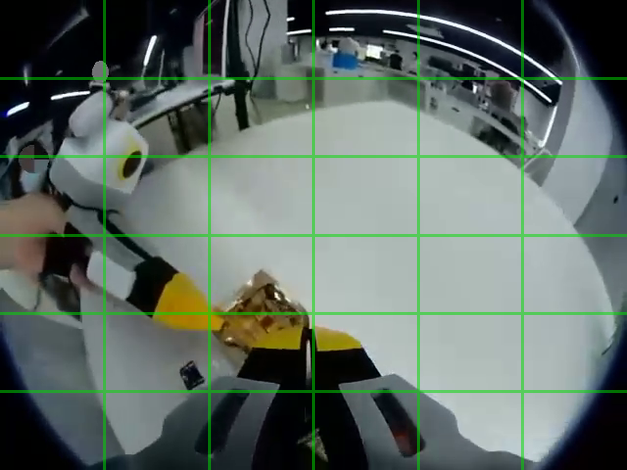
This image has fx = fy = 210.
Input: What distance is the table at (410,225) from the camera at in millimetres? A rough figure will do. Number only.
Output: 243
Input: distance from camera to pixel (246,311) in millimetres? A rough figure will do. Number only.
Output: 133
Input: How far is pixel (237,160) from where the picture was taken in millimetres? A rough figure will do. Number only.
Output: 347
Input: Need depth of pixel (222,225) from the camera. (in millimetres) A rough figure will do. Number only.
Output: 241
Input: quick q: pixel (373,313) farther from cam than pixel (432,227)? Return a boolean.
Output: false
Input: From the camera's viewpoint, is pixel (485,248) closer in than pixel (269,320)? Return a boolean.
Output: false
